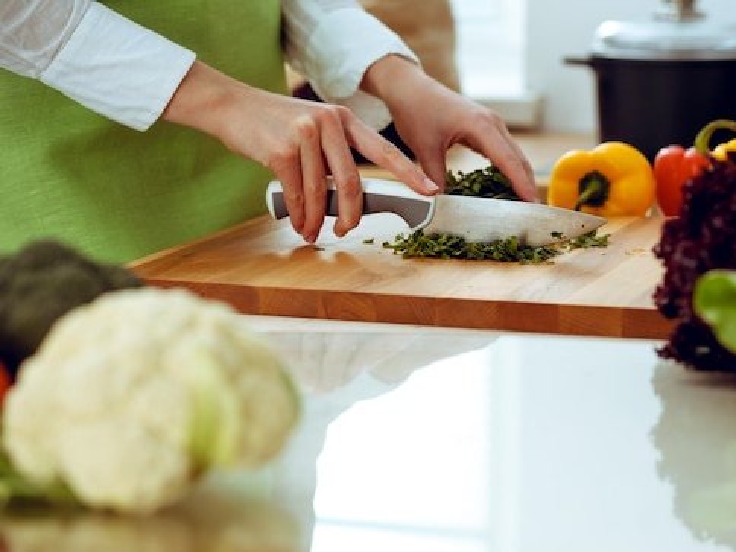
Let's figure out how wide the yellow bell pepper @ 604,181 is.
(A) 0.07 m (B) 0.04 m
(A) 0.07 m
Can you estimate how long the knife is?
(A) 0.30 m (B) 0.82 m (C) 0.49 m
(A) 0.30 m
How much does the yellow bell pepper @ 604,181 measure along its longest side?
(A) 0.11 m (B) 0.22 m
(A) 0.11 m
